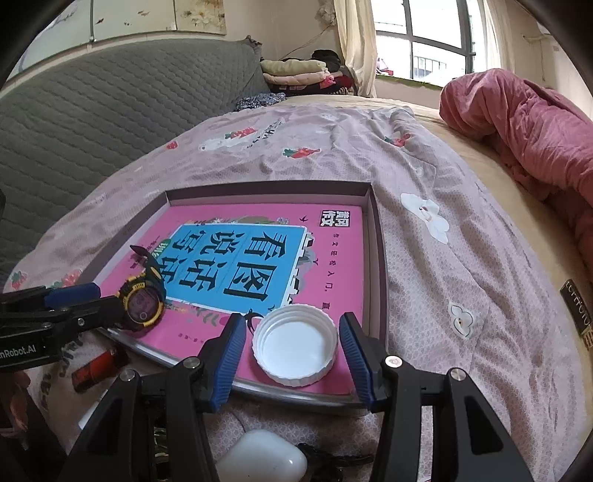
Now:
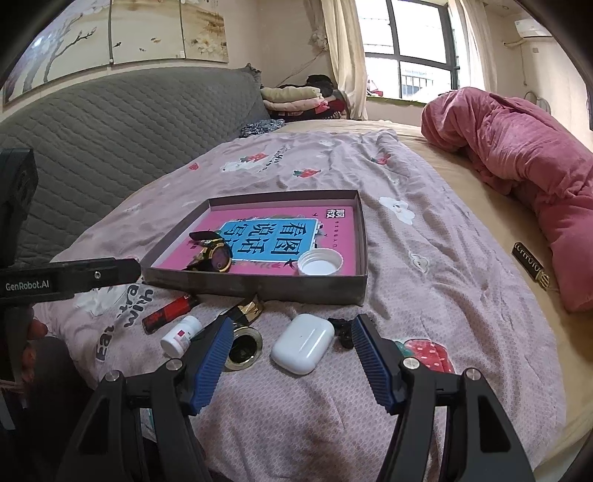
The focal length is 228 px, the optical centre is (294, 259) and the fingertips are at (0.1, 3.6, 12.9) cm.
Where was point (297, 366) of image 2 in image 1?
out of view
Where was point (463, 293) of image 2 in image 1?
[515, 384]
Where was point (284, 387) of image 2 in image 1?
out of view
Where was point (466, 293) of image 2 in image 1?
[517, 381]
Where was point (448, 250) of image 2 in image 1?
[502, 299]
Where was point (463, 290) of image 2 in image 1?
[515, 376]
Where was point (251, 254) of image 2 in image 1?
[195, 292]
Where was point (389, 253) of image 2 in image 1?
[419, 310]
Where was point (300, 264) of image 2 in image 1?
[260, 335]
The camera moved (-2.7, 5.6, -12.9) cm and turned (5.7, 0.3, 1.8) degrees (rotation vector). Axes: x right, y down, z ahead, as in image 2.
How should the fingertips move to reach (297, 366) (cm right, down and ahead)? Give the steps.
Match in image 1: out of view, so can't triangulate
Depth by eye ~ 17.7 cm
Right of the camera ~ 0.3 cm
Down from the camera ~ 9.0 cm
From the fingertips = (right, down, depth) - fingertips = (0.3, 9.0, 17.7) - (0.1, 3.6, 12.9) = (0.2, 5.4, 4.8) cm
Between the fingers? no
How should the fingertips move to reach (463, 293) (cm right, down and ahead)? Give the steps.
Match in image 1: (515, 384)
Lens distortion: too large to triangulate
Depth by eye ~ 20.2 cm
Right of the camera ~ 19.0 cm
Down from the camera ~ 3.8 cm
From the fingertips = (right, down, depth) - fingertips = (19.0, 3.8, 20.2) - (0.1, 3.6, 12.9) = (18.9, 0.2, 7.3) cm
Between the fingers? no
